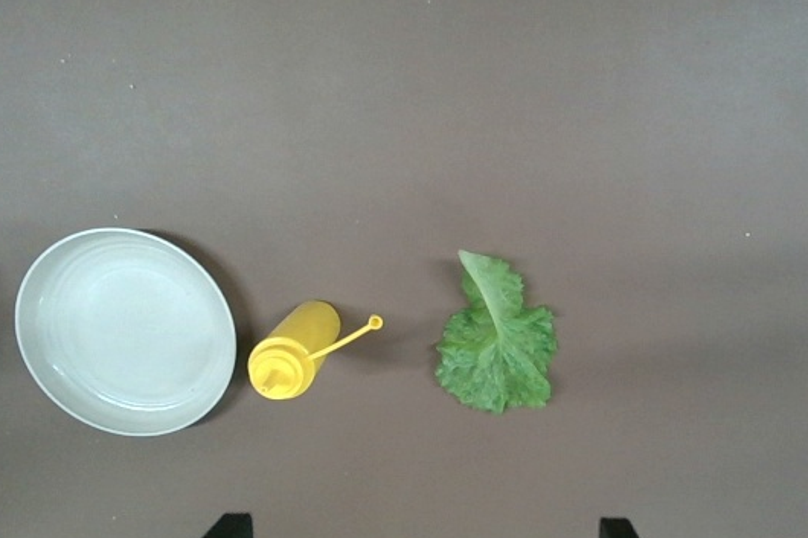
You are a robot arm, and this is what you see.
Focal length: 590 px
**Question:** If the frame were rotated by one half-turn, where would the lettuce leaf sit relative to the yellow squeeze bottle located at (x=285, y=363), left or right?
**Answer:** left

**Question:** For someone standing behind the camera and facing the same way, is the lettuce leaf to their right or left of the yellow squeeze bottle located at (x=285, y=363)?
**Answer:** right

